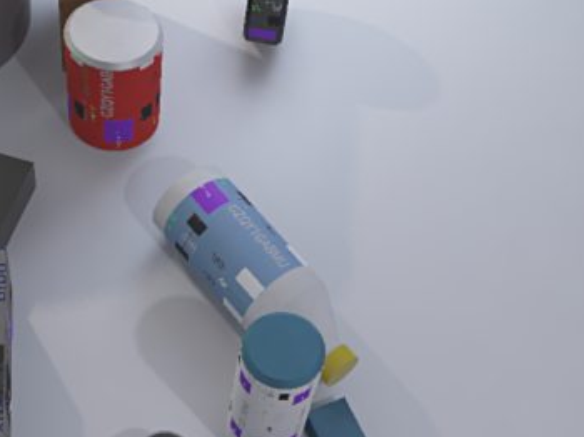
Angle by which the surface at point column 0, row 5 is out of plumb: 1°
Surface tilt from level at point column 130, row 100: 90°
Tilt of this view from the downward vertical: 34°
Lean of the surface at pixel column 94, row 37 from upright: 90°
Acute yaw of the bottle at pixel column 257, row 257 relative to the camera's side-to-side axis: 50°
